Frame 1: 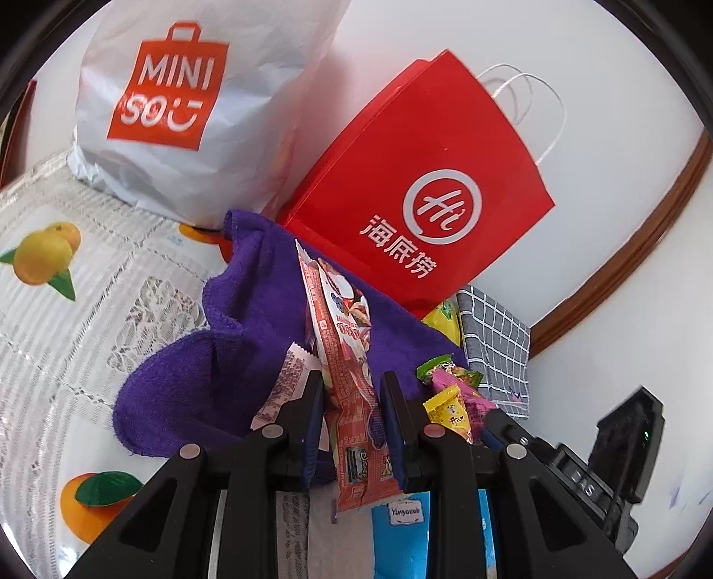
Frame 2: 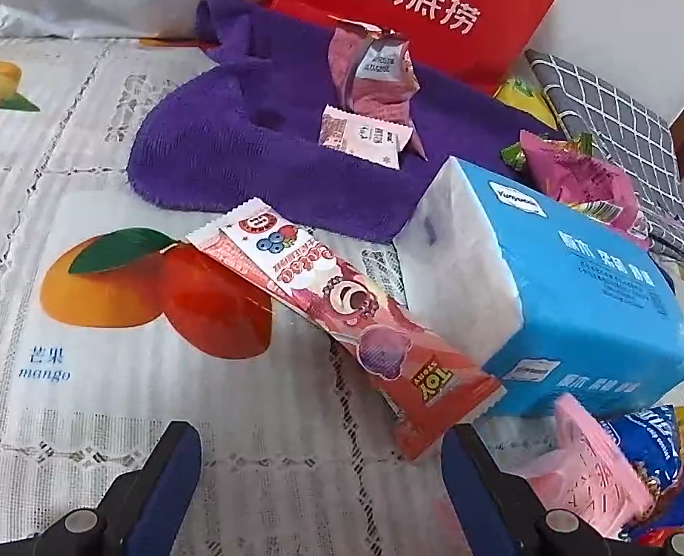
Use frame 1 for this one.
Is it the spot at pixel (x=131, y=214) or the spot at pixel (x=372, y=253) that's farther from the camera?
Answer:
The spot at pixel (x=372, y=253) is farther.
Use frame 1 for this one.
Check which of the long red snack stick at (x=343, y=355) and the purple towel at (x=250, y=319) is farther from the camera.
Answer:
Probably the purple towel.
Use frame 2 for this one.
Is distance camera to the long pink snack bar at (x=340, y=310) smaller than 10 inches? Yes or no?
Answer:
yes
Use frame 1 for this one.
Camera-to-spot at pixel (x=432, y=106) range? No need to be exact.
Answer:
Somewhere near 7 inches.
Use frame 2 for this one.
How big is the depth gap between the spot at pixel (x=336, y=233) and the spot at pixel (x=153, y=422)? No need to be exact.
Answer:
Roughly 4 inches farther from the camera.
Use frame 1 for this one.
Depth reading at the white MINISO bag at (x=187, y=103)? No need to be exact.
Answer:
The depth is 5 inches.
